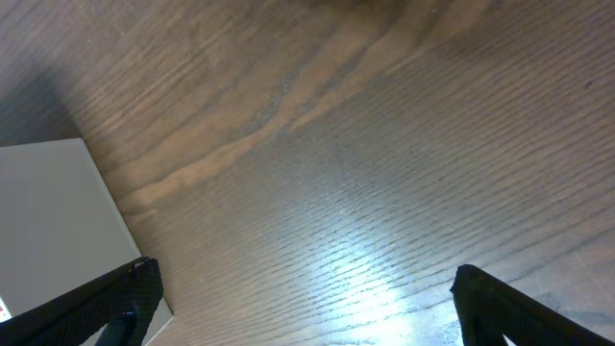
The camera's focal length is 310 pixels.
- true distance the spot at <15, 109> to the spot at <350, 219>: 13 inches
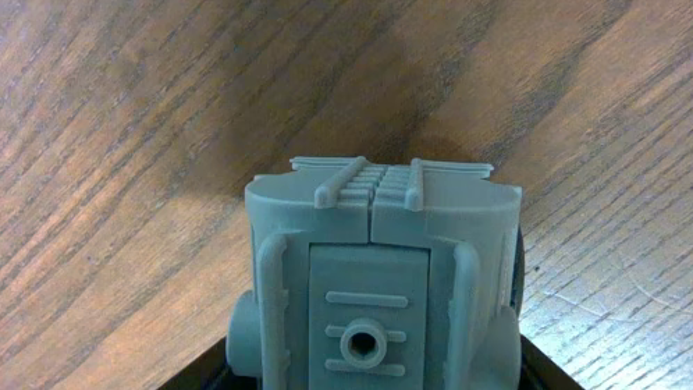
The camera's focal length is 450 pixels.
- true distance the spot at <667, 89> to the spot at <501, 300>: 3 inches
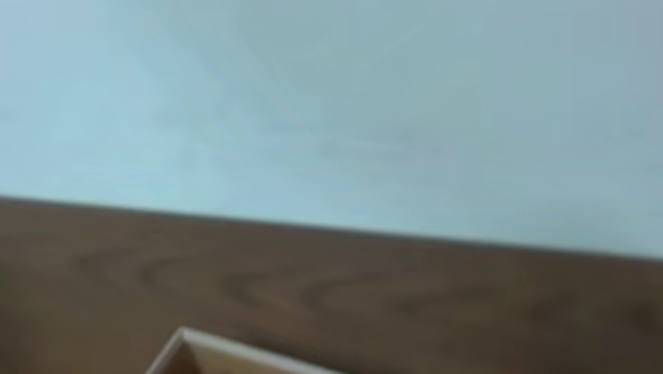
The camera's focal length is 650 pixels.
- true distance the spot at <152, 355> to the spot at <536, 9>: 19 inches
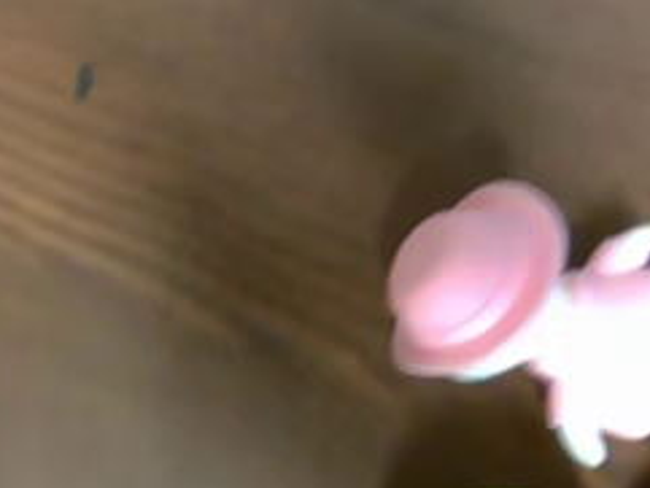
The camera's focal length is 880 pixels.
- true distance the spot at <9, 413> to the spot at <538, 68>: 9 inches
